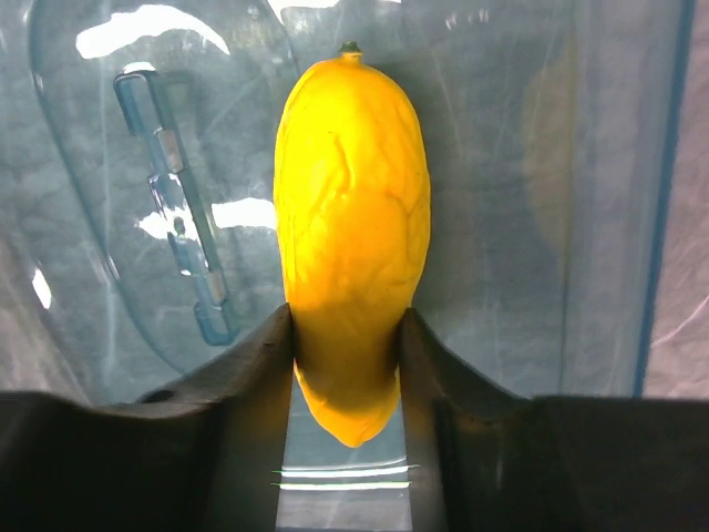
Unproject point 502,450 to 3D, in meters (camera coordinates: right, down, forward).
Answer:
(0.014, 0.019, 0.043)

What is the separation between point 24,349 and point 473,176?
0.23 metres

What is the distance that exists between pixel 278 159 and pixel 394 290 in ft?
0.16

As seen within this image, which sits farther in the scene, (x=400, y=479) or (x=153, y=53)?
(x=400, y=479)

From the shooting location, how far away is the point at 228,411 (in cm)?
6.9

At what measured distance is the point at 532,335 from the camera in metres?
0.17

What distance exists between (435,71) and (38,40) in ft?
0.45

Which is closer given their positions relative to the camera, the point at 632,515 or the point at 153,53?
the point at 632,515

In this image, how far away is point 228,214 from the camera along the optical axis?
0.17 meters

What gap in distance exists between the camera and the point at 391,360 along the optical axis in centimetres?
13.8

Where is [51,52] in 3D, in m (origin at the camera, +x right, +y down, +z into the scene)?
(-0.109, -0.074, 0.150)

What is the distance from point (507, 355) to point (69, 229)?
18.9 cm

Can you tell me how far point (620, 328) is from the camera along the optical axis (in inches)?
6.52

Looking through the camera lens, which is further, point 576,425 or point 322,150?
point 322,150

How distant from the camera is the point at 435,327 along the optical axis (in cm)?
17.6

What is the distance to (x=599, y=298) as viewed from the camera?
161 mm

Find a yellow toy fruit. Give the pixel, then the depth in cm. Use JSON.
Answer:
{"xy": [352, 212], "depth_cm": 11.1}

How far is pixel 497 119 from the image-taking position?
14.0 cm
